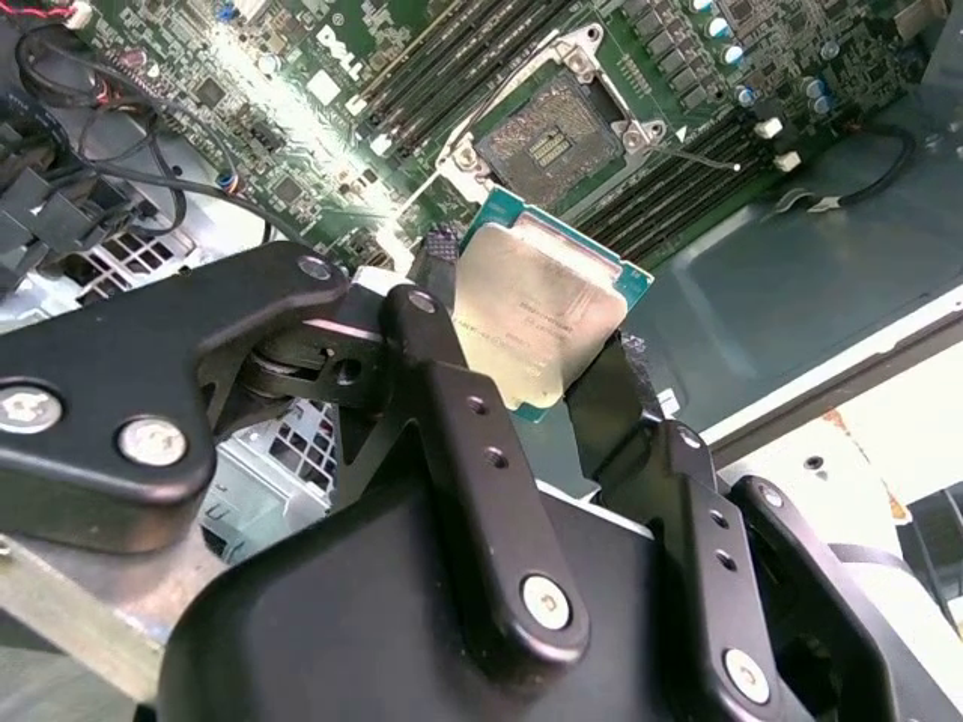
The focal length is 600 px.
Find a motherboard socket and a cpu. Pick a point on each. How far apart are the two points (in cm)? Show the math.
Motherboard socket: pixel (552, 139), depth ≈ 30.3 cm
Cpu: pixel (540, 313), depth ≈ 14.4 cm
Offset in the image plane ≈ 10.3 cm
Depth offset = 30.3 − 14.4 = 15.9 cm
Total distance = √(offset in the image plane² + depth offset²) = √(10.3² + 15.9²) = 18.9 cm
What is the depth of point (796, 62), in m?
0.282
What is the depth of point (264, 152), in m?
0.313
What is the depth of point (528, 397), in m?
0.157
